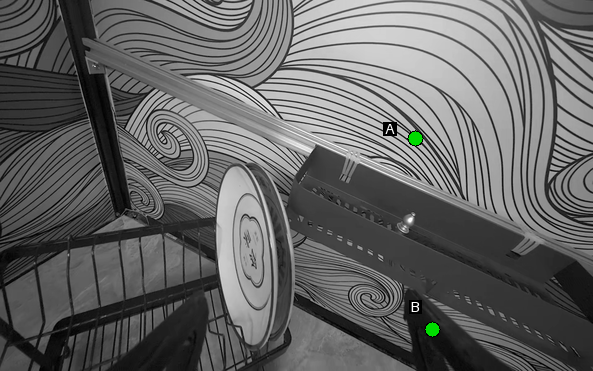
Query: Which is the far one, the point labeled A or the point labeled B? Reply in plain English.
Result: In this photo, of the point labeled A and the point labeled B, the more distant one is the point labeled A.
